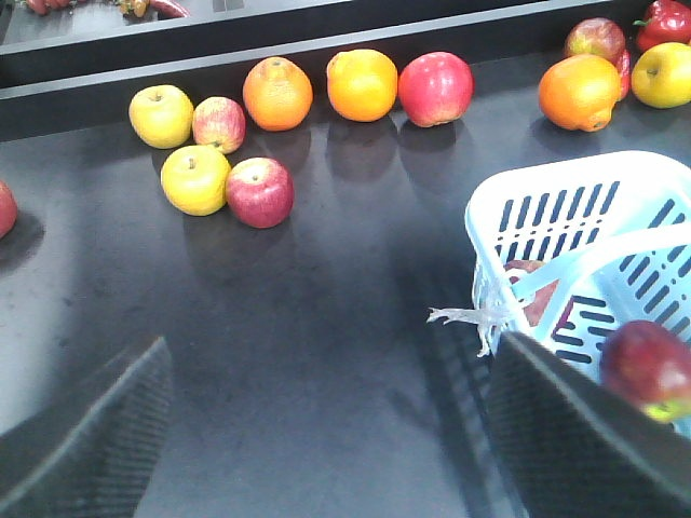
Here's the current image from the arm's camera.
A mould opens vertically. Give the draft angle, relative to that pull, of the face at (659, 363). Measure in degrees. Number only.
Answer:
75
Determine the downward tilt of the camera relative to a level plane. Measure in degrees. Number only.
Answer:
55
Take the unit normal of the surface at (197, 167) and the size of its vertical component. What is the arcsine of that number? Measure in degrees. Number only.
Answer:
79
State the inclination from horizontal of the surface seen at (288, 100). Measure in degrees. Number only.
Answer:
65
